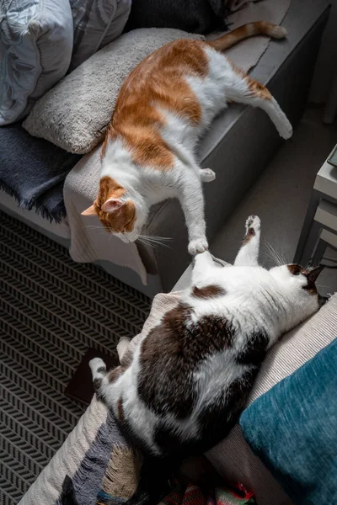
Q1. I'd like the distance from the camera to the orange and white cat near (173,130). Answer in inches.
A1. 43.3 in

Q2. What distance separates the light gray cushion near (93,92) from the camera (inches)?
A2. 43.5 in

